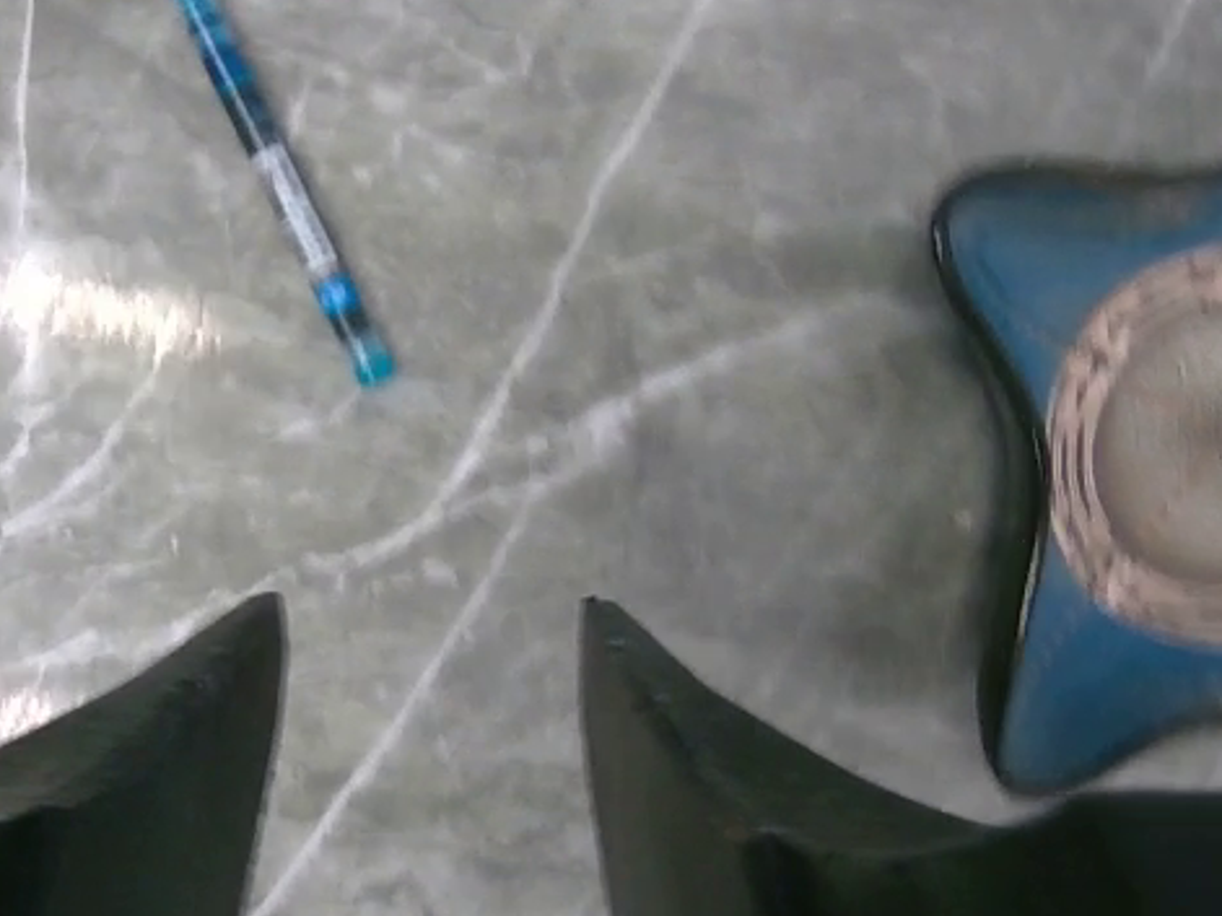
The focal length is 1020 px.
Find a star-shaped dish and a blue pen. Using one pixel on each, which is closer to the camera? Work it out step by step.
Star-shaped dish: pixel (1114, 291), depth ≈ 26.1 cm
Blue pen: pixel (221, 58), depth ≈ 23.6 cm
Comparison: 23.6 < 26.1
Closer to the camera: blue pen
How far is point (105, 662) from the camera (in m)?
0.252
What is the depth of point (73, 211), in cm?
24.3
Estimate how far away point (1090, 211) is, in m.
0.245
